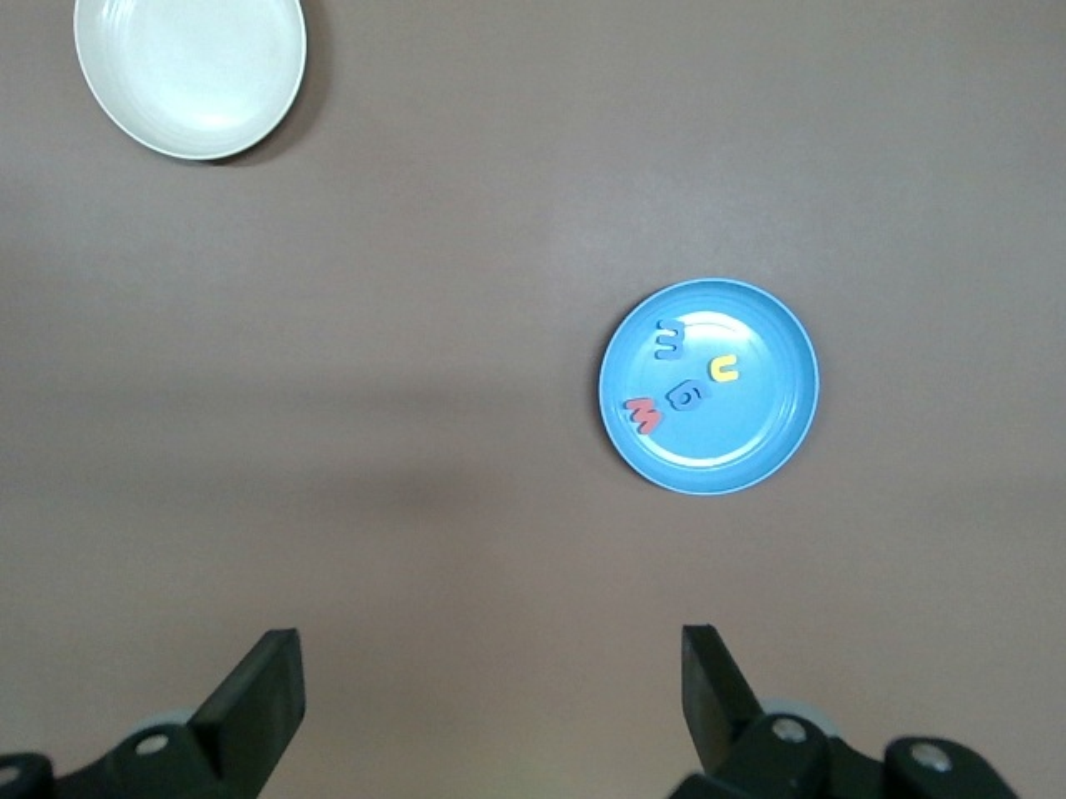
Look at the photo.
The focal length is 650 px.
### Looking at the blue plate, how wide is it? (Unit: cm) Format: JSON
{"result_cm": 19.7}

### Say the depth of the blue plate. (Unit: cm) Format: JSON
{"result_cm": 59.8}

